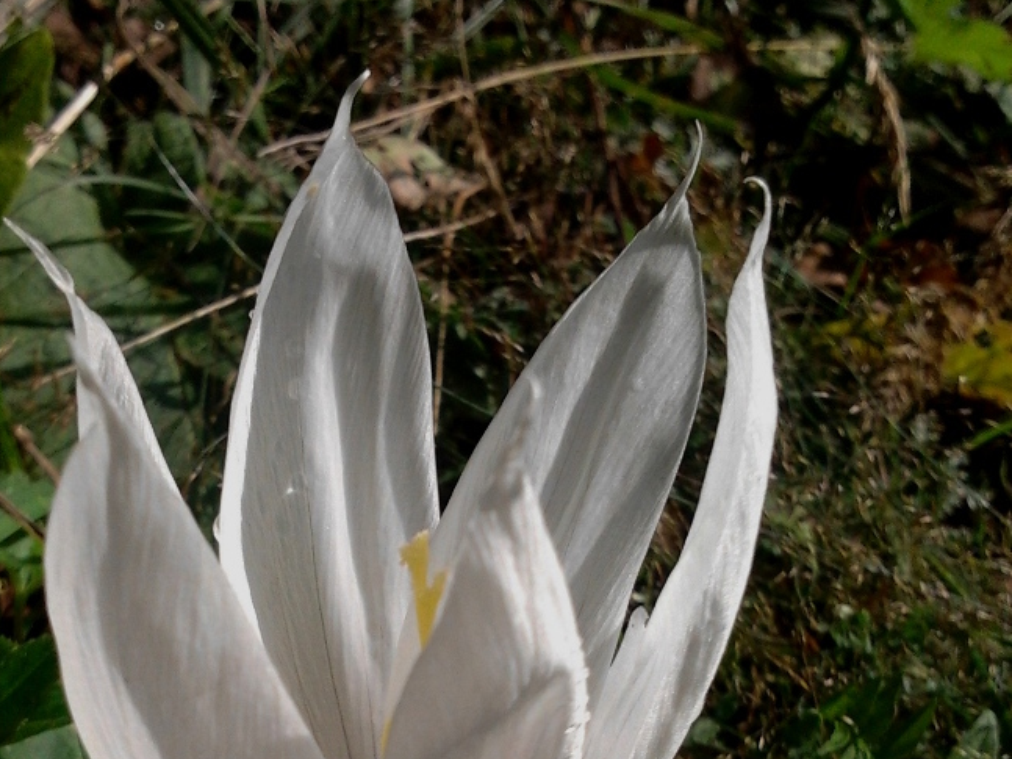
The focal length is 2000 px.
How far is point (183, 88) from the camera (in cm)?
19.9
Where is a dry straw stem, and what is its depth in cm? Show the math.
Location: (524, 74)
Endpoints: (257, 154), (829, 36)
Apparent size = √((829 − 257)² + (154 − 36)²) = 584 px
Actual size ≈ 5.9 cm
Distance = focal length × actual size ÷ apparent size = 2000 × 5.9 ÷ 584 = 20.2 cm
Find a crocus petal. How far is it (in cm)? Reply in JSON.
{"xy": [332, 459], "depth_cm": 11.8}
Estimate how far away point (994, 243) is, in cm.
22.0
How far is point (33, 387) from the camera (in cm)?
17.1
